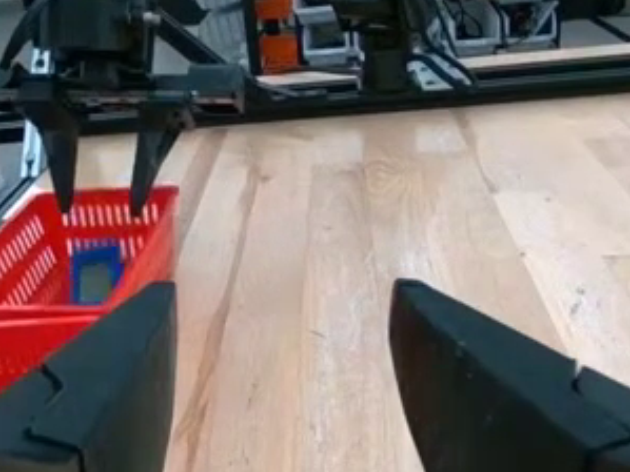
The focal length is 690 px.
Depth comparison of the spot at pixel 167,129 and the spot at pixel 532,119: the farther is the spot at pixel 532,119.
Seen from the camera, the spot at pixel 325,260 lies at a depth of 47.8 cm.
The camera's distance to the spot at pixel 190,331 comes out to 41.5 cm.
From the lens, the spot at pixel 121,245 is about 47.6 cm away.
